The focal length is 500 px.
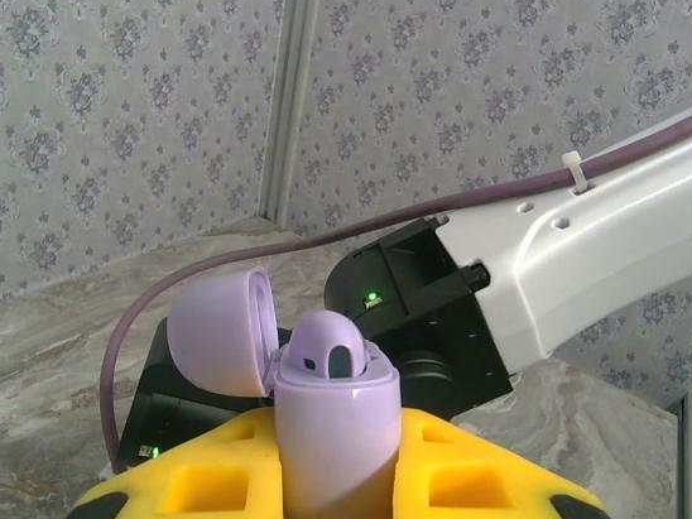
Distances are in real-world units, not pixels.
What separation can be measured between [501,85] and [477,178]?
0.137 meters

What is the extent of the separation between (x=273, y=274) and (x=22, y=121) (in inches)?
14.55

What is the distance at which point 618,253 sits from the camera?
196mm

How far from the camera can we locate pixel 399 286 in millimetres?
203

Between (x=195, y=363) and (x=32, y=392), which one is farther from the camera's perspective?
(x=32, y=392)

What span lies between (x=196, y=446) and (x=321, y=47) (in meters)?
0.846

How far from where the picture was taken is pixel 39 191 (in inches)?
22.73

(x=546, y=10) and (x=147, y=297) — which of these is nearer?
(x=147, y=297)

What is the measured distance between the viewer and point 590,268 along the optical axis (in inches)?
7.73

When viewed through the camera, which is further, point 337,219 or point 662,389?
point 337,219

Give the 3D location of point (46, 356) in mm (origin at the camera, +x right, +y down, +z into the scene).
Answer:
(-313, 101, 502)

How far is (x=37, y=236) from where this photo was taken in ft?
1.960

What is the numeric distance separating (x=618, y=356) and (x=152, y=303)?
0.648m

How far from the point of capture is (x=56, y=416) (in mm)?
440

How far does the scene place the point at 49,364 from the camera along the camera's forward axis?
49.4 centimetres

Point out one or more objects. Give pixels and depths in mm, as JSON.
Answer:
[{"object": "open lavender egg-shaped charging case", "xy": [330, 389], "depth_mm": 71}]

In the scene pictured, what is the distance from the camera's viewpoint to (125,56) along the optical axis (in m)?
0.605

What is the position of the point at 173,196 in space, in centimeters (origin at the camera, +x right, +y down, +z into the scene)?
(-26.8, -9.8, 76.1)
